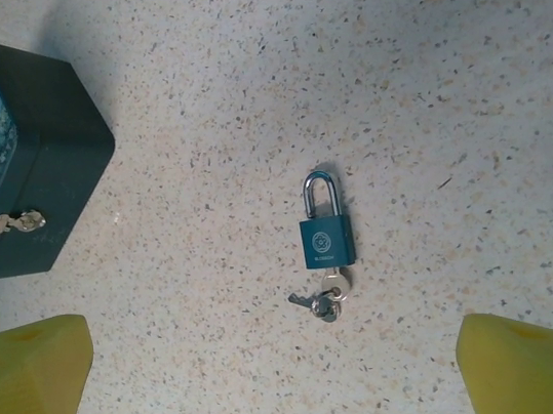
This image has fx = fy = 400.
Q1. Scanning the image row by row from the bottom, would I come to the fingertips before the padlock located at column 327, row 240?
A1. Yes

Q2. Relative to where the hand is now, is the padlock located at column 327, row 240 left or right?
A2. Right

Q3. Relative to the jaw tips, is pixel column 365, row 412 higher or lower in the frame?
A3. Lower

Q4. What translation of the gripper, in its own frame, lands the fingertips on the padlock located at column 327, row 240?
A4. Right: 0.027 metres, down: 0.036 metres and forward: 0.093 metres

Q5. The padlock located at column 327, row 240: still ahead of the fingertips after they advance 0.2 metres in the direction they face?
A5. No

